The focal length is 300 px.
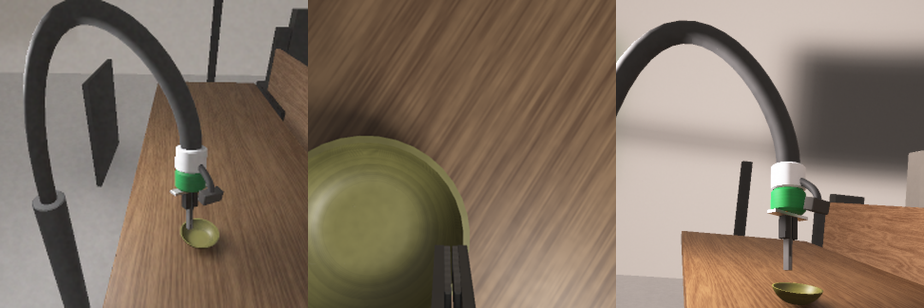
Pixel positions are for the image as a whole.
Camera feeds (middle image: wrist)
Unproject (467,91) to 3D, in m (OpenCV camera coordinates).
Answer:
(0.003, -0.033, 0.162)

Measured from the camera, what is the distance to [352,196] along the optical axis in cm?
14.9

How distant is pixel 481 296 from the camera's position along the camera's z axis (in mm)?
166

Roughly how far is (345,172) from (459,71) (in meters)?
0.079

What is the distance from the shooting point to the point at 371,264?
0.151 meters

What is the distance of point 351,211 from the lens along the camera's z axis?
0.149m

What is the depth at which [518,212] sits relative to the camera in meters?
0.168

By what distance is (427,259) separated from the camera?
151 mm

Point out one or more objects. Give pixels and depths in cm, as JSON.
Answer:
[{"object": "bowl", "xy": [358, 227], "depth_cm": 14.9}]

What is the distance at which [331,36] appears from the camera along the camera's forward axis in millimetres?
149

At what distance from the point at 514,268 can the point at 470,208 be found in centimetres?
4.2

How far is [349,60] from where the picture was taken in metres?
0.151

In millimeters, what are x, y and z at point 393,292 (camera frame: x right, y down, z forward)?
(-34, 69, 148)
